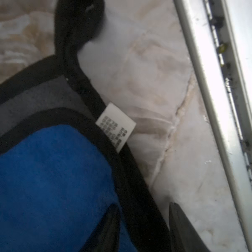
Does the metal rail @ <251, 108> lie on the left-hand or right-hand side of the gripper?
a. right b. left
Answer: a. right
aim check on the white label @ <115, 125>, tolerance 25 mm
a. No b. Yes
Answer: a. No
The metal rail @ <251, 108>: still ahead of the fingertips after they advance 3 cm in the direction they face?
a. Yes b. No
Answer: b. No
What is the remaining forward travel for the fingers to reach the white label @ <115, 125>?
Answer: 1.8 cm
